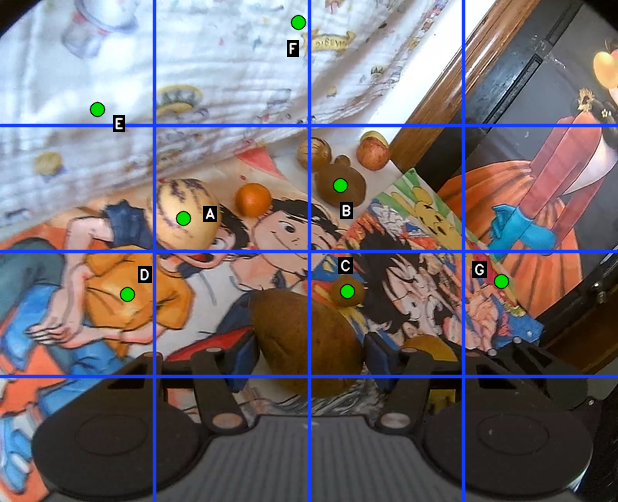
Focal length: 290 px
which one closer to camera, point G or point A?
point A
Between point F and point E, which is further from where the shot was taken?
point F
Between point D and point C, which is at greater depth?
point C
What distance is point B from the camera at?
approximately 32.4 cm
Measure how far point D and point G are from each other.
approximately 64.4 cm
